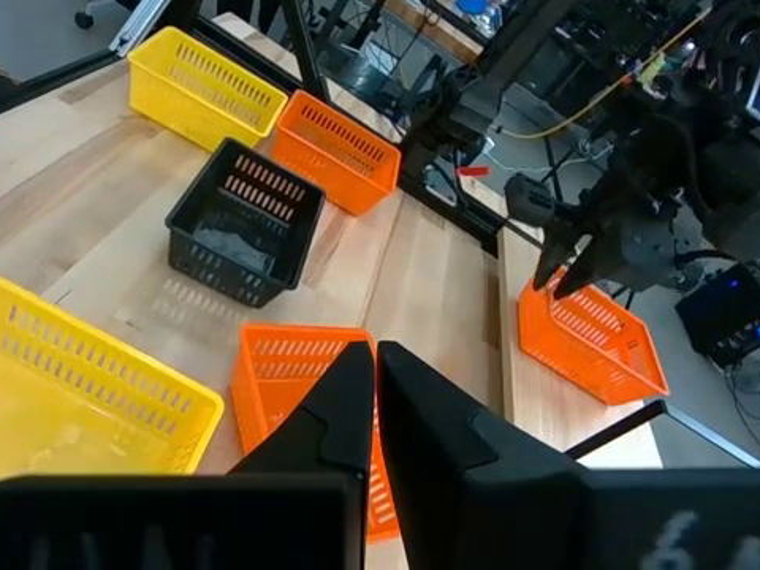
Is the width of the yellow basket located at (241, 103) too great for fingers that open to 9 inches? Yes or no?
no
What is the camera-frame offset (left/right, up/down, forward/back) of the orange basket located at (287, 355) relative to the yellow basket located at (241, 103)?
right 2.8 inches, down 10.5 inches, back 8.2 inches
Given that the yellow basket located at (241, 103) won't move, must the red-orange basket located at (569, 334) go left or right to reach it?
left
I need the black basket located at (241, 220) at the red-orange basket located at (569, 334). Do I move it left or right in the picture?
right
Which way does the orange basket located at (287, 355) have to go in the picture to reach the black basket located at (241, 220)? Up or down?
up
Assuming the black basket located at (241, 220) stays put, should the red-orange basket located at (569, 334) be carried down or up in the picture to reach it?
up
